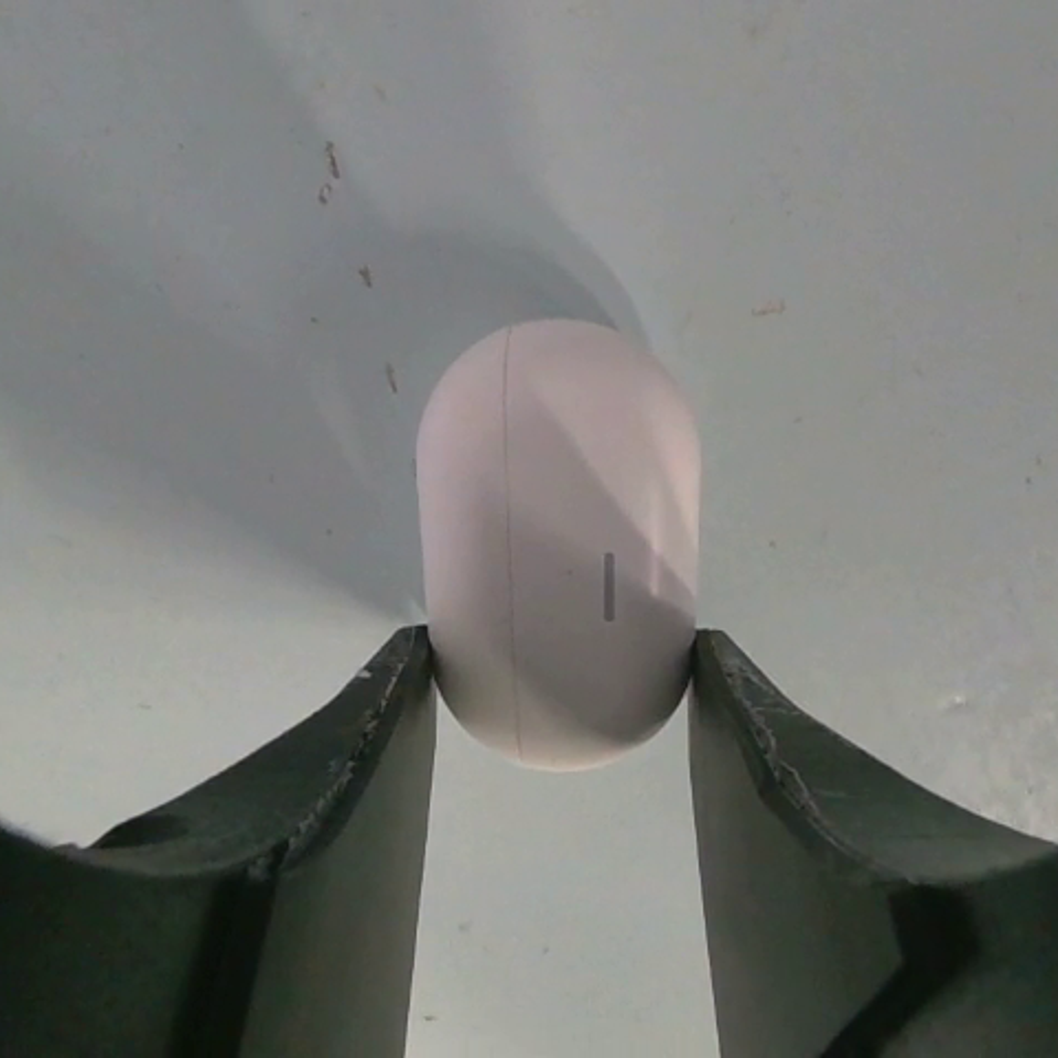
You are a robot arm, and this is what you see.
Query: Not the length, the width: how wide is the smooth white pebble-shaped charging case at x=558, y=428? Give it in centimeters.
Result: 4 centimetres
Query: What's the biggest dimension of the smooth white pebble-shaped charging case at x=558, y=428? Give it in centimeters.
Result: 6 centimetres
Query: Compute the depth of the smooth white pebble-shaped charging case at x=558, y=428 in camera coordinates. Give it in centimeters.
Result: 12 centimetres
